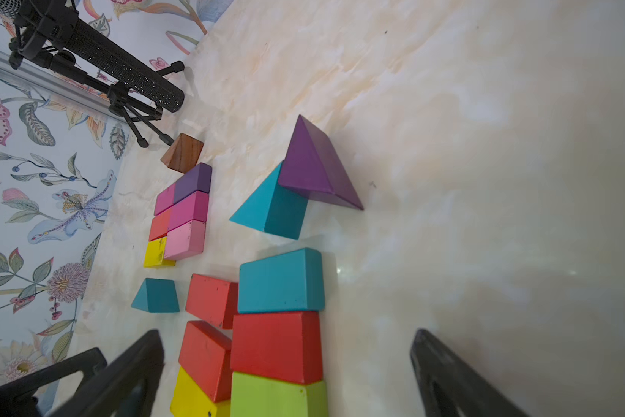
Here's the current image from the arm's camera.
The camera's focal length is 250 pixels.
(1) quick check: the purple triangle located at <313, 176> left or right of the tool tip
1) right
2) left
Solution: 1
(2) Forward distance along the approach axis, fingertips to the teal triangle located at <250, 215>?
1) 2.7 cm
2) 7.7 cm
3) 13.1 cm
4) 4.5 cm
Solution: 2
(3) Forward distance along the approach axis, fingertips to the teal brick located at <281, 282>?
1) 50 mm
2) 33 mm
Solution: 1
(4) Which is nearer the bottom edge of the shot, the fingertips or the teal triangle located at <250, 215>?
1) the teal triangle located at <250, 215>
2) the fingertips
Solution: 2
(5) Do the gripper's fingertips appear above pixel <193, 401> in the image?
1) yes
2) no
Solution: 1
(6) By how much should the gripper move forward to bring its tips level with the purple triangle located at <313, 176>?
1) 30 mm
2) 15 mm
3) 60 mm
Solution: 3
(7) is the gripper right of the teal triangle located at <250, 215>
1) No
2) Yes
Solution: 2
